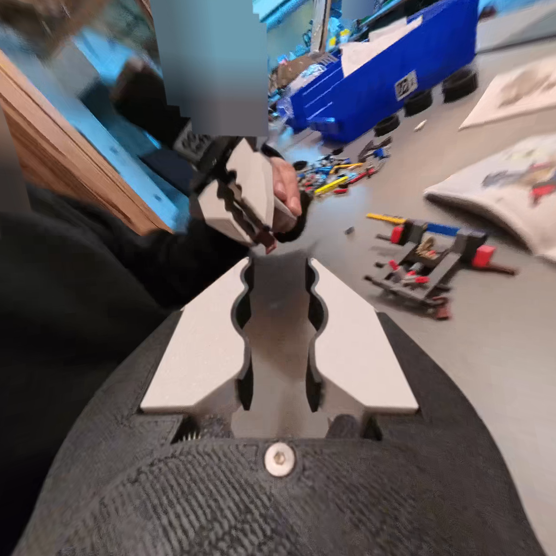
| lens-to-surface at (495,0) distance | 3.58 m. |
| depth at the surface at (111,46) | 4.56 m. |
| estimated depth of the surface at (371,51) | 0.59 m. |
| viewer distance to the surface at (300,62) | 1.52 m. |
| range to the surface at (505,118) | 0.29 m. |
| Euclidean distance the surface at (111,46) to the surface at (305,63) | 5.16 m. |
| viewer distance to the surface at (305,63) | 1.51 m. |
